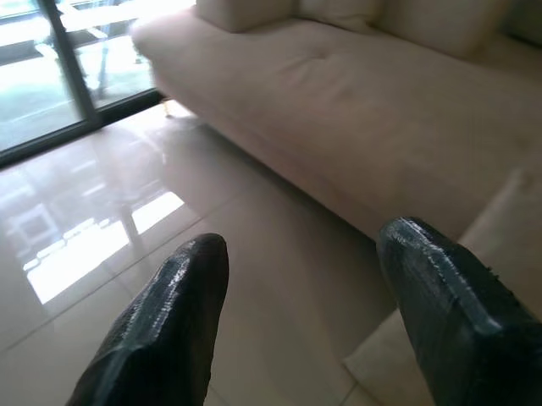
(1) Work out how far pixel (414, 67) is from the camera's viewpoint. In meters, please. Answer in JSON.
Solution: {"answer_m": 1.029}
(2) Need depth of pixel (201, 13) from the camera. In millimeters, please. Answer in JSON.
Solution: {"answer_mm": 1064}
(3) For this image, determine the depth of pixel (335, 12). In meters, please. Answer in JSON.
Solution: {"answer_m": 1.087}
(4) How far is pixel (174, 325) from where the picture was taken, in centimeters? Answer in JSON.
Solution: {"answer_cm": 6.3}
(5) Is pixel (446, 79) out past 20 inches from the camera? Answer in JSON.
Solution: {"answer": true}
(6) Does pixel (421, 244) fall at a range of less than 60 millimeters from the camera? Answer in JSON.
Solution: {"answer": false}
